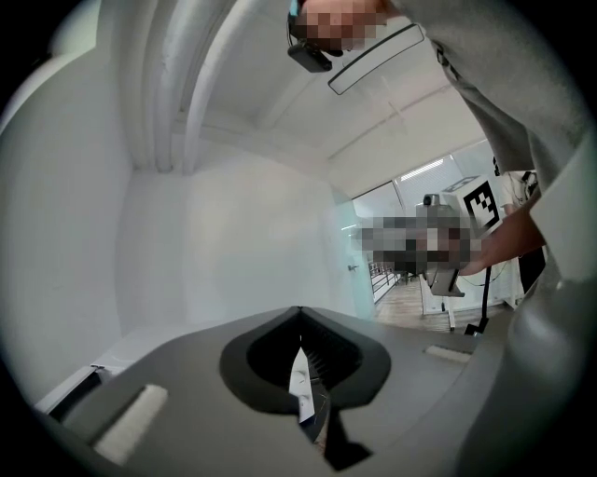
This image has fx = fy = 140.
<question>Find the depth of the spot at pixel (356, 223). In meters, please. Digits only.</question>
<answer>2.5</answer>
<question>Compute the depth of the spot at pixel (306, 270) in camera coordinates. In meters, please. Digits only.</question>
<answer>1.5</answer>
<question>Find the distance between the spot at pixel (354, 201) and the camera. In meters, please. Digits only.</question>
<answer>2.7</answer>
<question>Tell which is farther away: the spot at pixel (287, 138) or the spot at pixel (283, 225).</question>
<answer>spot at pixel (287, 138)</answer>
